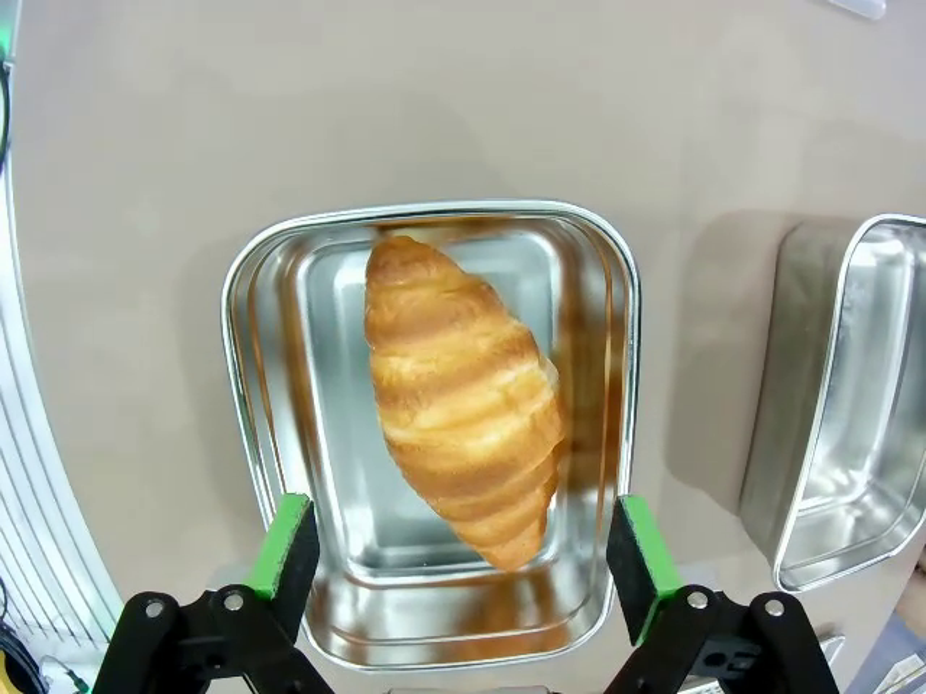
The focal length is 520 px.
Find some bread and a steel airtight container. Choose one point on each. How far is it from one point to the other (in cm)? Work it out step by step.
Bread: pixel (463, 398), depth ≈ 16.7 cm
Steel airtight container: pixel (239, 310), depth ≈ 15.1 cm
Difference across the image ≈ 7.4 cm
Depth difference = 16.7 − 15.1 = 1.6 cm
Distance = √(difference across the image² + depth difference²) = √(7.4² + 1.6²) = 7.6 cm
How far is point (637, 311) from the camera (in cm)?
15.6
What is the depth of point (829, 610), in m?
0.30
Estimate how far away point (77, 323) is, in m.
0.20
